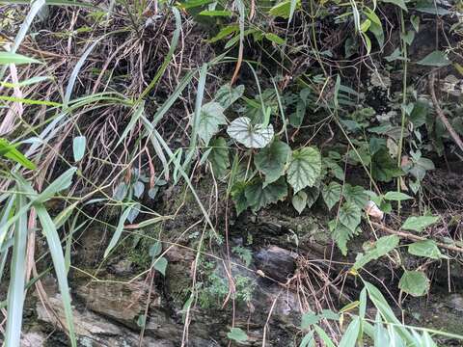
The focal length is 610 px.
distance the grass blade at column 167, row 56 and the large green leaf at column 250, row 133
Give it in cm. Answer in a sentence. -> The segment joining the grass blade at column 167, row 56 and the large green leaf at column 250, row 133 has a length of 21.4 cm.
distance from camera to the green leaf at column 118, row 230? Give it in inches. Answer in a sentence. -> Looking through the camera, the green leaf at column 118, row 230 is about 41.5 in away.
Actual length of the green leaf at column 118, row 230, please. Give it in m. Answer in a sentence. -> The longest side of the green leaf at column 118, row 230 is approximately 0.098 m.
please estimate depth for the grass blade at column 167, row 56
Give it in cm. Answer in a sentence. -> Seen from the camera, the grass blade at column 167, row 56 lies at a depth of 115.6 cm.
